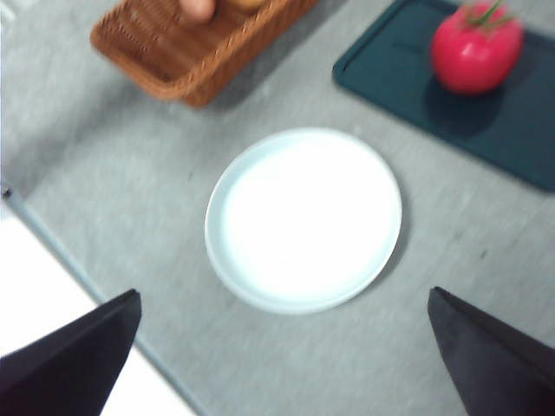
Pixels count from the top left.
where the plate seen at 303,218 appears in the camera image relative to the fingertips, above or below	above
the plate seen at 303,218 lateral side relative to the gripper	right
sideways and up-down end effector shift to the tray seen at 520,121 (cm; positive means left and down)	-22, -1
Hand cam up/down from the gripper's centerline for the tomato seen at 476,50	up
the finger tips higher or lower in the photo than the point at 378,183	lower
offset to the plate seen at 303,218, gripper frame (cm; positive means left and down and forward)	-2, 8, 24
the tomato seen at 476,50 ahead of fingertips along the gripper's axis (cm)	26
